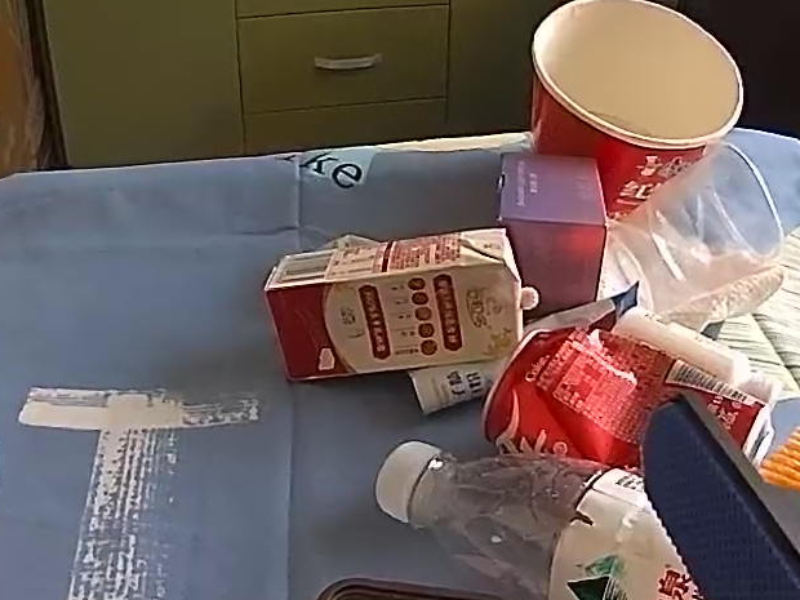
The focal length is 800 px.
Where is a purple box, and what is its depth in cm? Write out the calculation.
Position in the image: (555, 218)
Edges: (507, 236), (606, 222)
Size in the image = sqrt((606 - 507)^2 + (236 - 222)^2) = 100 px
Actual size: about 4.9 cm
Distance = focal length * actual size / size in the image = 800 * 4.9 / 100 = 39.2 cm
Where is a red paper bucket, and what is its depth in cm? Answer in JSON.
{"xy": [632, 102], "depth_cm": 45.9}
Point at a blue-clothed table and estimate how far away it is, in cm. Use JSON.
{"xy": [123, 244], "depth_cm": 49.6}
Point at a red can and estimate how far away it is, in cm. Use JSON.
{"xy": [574, 392], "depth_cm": 29.2}
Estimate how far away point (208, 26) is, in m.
1.632
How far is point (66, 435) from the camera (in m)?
0.354
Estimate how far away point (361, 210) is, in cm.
51.0
